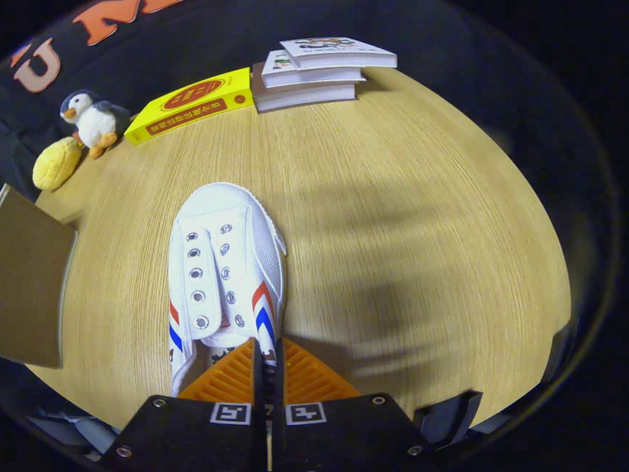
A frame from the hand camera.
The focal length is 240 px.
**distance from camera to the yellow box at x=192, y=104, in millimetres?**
Approximately 310 millimetres.

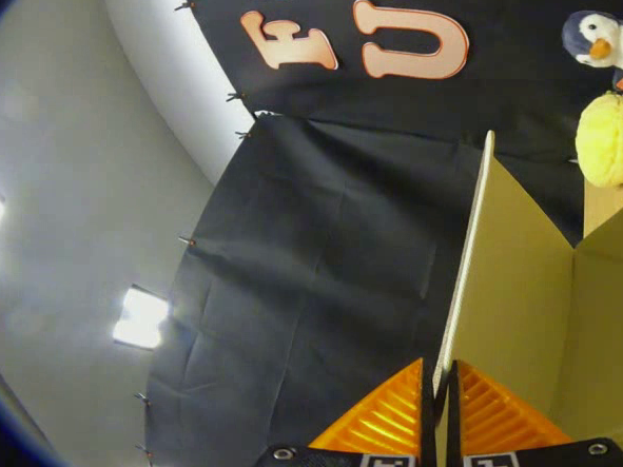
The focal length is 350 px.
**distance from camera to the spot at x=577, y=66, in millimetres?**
Approximately 527 millimetres.

